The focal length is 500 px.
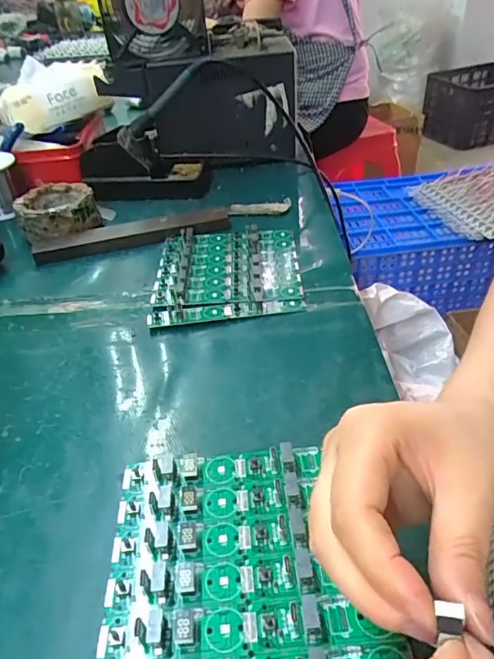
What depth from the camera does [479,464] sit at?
0.621ft

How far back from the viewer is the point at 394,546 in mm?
165

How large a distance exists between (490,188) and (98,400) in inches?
47.98

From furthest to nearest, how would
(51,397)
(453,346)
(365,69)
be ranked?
(365,69), (453,346), (51,397)

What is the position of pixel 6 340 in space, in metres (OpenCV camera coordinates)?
(-0.206, 0.009, 0.427)

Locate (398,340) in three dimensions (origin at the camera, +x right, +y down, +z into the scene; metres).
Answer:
(0.329, 0.024, 1.081)

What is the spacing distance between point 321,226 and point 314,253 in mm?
62

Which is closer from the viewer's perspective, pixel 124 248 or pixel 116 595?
pixel 116 595

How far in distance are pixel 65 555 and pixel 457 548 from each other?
21.0 cm

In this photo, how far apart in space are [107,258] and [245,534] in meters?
0.349

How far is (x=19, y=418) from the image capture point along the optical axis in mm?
359

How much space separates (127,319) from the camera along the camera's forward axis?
1.445 ft

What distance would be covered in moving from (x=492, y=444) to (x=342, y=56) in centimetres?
148.5

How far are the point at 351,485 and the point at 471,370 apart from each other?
0.420 ft

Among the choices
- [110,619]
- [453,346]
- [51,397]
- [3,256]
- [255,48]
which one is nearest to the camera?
[110,619]

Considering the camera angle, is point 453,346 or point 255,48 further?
point 453,346

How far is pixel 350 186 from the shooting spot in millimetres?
1408

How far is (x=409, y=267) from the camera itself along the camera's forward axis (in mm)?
1170

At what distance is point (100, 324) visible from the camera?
436mm

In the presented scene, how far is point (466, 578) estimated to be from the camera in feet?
0.530

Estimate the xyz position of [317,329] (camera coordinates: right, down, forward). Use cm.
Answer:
(5.9, 0.0, 41.3)

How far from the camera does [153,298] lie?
1.507 feet

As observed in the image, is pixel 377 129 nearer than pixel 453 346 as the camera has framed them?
No
